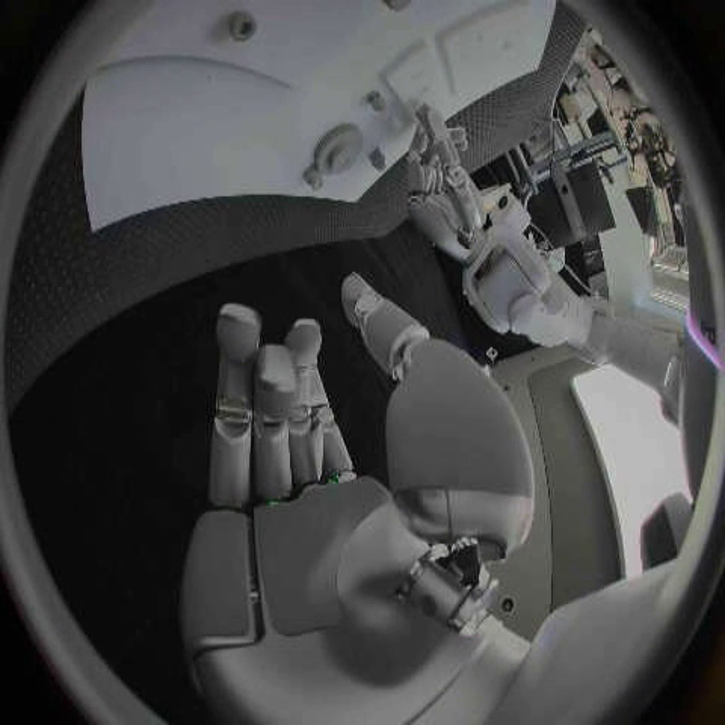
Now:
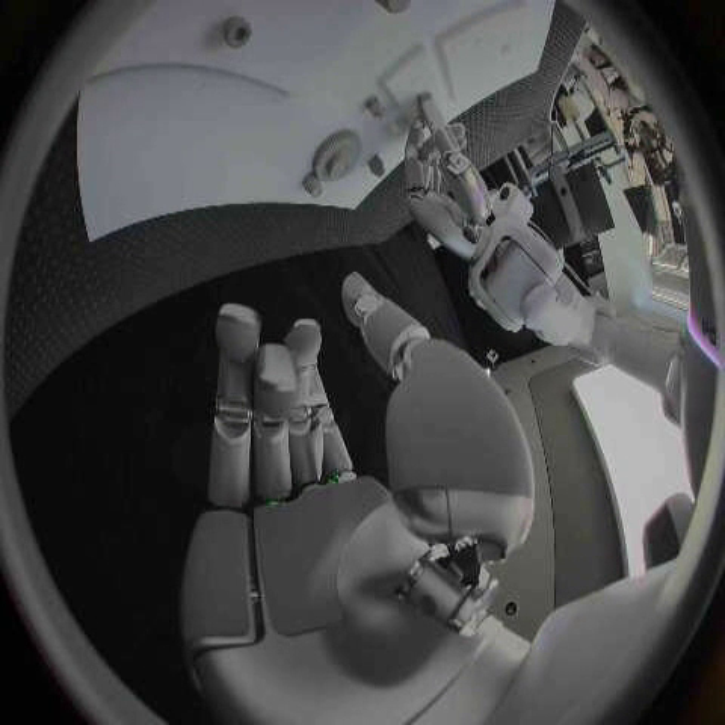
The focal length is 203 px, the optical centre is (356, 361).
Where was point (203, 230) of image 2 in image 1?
[204, 221]
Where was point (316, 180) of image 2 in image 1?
[317, 173]
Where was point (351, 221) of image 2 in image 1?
[351, 214]
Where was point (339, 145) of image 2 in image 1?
[340, 139]
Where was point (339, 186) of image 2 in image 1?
[339, 179]
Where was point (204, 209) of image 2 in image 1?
[206, 200]
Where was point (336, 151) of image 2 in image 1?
[337, 145]
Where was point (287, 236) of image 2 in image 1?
[288, 229]
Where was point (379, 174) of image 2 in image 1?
[380, 168]
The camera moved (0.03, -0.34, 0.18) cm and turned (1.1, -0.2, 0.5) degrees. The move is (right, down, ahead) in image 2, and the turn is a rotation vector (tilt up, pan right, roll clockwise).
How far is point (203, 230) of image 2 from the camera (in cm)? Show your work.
Match in image 1: (204, 221)
Lens distortion: too large to triangulate
Depth by eye ≈ 16.5 cm
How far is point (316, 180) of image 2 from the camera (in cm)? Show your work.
Match in image 1: (317, 173)
Lens distortion: too large to triangulate
Depth by eye ≈ 20.1 cm
